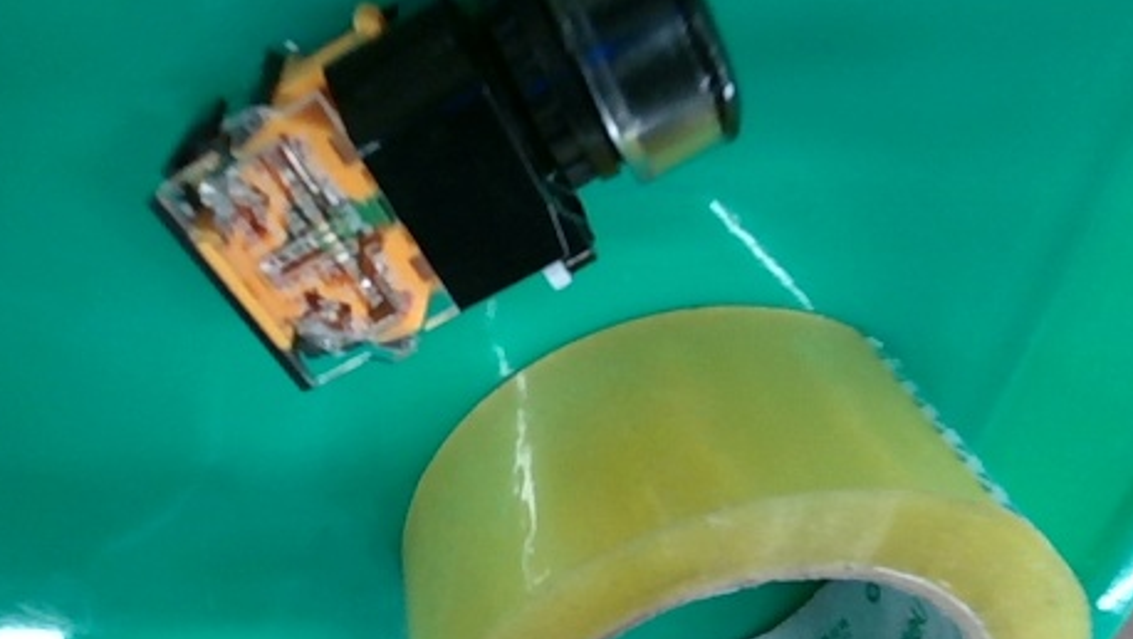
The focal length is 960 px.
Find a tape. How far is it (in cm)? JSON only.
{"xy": [696, 461], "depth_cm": 13.7}
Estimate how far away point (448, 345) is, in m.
0.16
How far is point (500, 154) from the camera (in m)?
0.11
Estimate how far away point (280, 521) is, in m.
0.18
